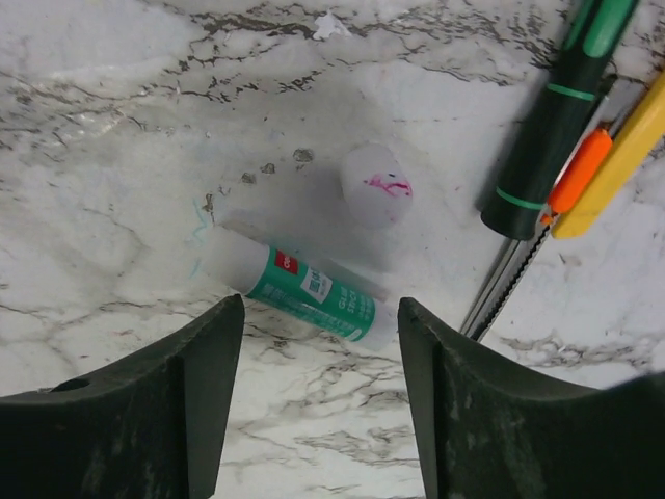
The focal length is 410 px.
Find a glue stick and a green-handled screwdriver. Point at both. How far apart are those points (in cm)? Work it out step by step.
Glue stick: pixel (260, 270), depth: about 13.3 cm
Green-handled screwdriver: pixel (551, 130), depth: about 12.5 cm
Offset across the image: about 10.1 cm
Depth offset = 13.3 - 12.5 = 0.8 cm
Straight-line distance = sqrt(offset across the image^2 + depth offset^2) = sqrt(10.1^2 + 0.8^2) = 10.1 cm
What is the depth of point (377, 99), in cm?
12.4
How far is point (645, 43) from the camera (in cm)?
12.4
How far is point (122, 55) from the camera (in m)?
0.108
